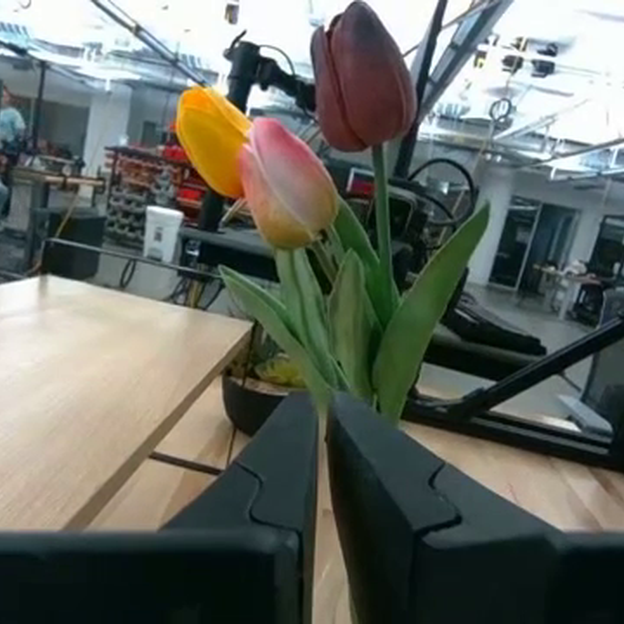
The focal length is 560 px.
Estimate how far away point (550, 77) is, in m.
3.91
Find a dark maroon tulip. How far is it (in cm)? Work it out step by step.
Location: (364, 85)
Edges: (316, 88), (402, 62)
Span in the image = sqrt((402 - 316)^2 + (88 - 62)^2) = 90 px
True span ≈ 2.9 cm
Distance = focal length * true span / span in the image = 560 * 2.9 / 90 = 18.0 cm
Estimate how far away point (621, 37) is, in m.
3.77
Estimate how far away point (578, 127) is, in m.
3.97
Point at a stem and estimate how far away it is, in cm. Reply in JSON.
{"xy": [377, 148], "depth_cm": 19.1}
